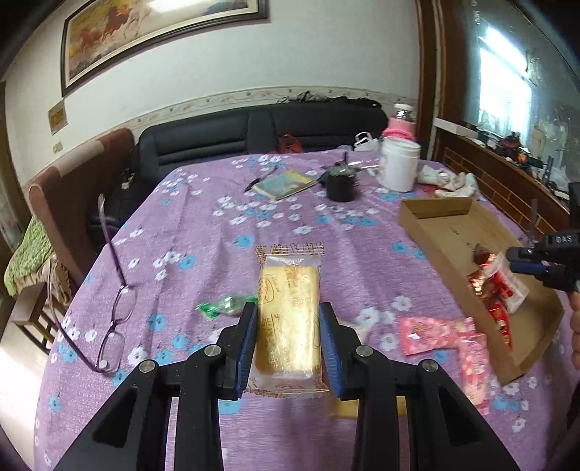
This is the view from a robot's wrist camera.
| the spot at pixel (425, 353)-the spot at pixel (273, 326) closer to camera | The spot at pixel (273, 326) |
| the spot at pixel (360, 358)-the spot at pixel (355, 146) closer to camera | The spot at pixel (360, 358) |
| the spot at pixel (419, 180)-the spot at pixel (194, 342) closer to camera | The spot at pixel (194, 342) |
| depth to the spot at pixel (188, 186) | 48 centimeters |
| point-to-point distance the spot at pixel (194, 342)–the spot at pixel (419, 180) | 56 centimeters |
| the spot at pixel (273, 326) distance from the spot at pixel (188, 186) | 48 centimeters |
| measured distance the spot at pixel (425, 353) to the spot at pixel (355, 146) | 141 centimeters |
